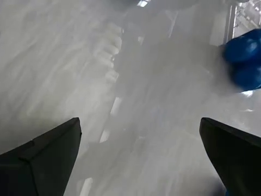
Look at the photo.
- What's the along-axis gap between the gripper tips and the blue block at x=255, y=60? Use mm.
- 94 mm.
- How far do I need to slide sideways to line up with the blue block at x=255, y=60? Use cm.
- It comes to 13.3 cm right.
